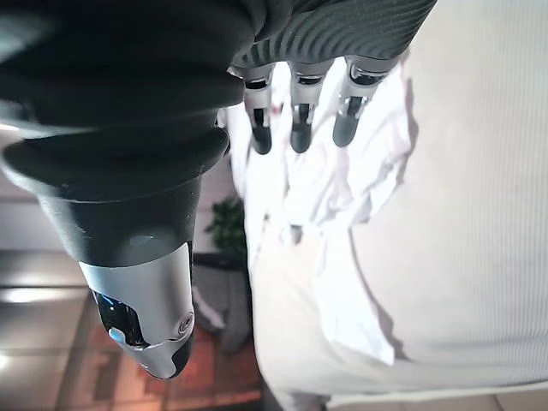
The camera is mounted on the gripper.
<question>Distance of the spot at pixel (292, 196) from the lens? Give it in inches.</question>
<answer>16.1</answer>
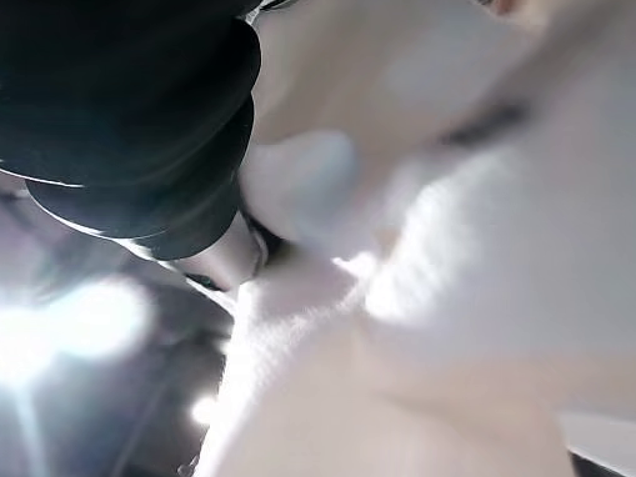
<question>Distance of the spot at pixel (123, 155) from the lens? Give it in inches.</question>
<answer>2.3</answer>
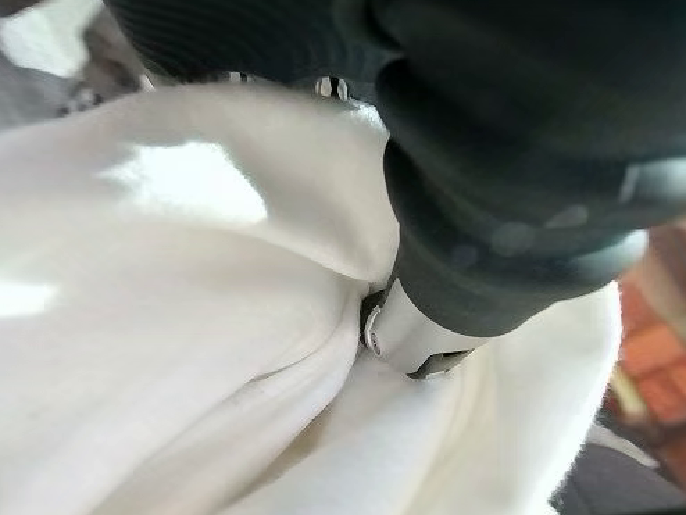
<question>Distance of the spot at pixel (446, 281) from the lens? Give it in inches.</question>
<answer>3.1</answer>
